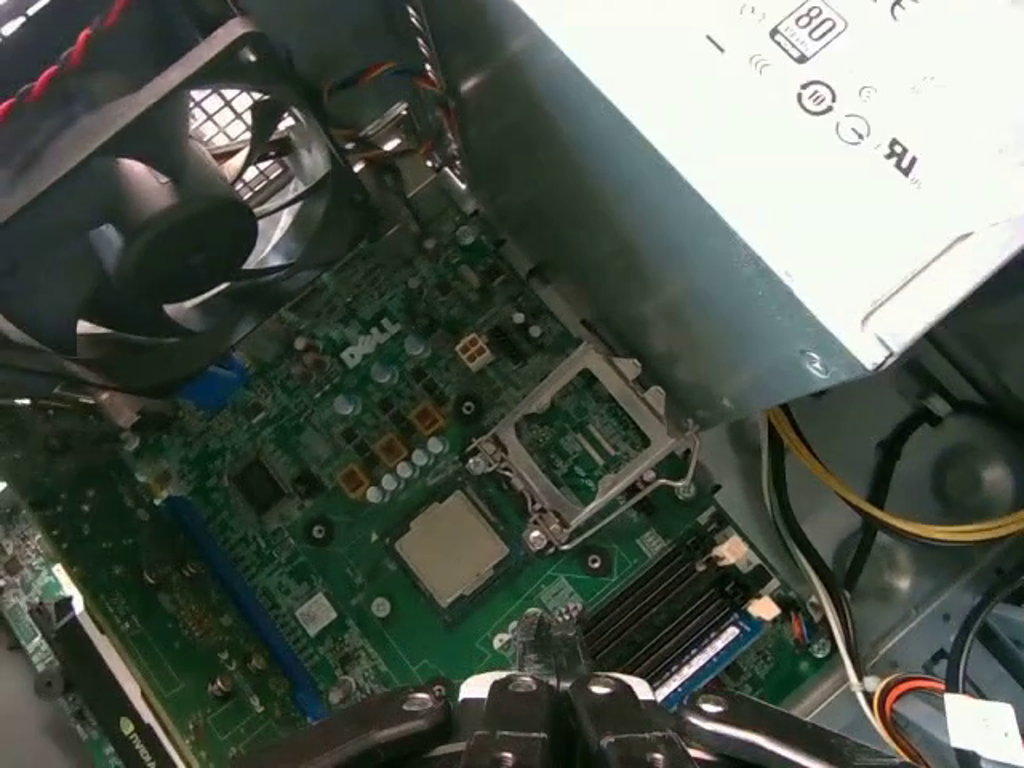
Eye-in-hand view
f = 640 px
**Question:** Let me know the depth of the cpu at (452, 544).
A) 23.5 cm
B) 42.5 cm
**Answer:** A)

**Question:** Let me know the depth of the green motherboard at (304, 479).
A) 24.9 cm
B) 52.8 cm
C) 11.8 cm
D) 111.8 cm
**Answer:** A)

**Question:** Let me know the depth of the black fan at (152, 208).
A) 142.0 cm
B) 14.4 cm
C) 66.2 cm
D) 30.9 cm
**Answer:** B)

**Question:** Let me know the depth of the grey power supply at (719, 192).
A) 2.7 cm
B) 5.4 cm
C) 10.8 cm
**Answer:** C)

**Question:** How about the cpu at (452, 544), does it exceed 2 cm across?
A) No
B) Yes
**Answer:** B)

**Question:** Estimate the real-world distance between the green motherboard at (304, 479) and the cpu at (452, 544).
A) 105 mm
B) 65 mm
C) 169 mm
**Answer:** B)

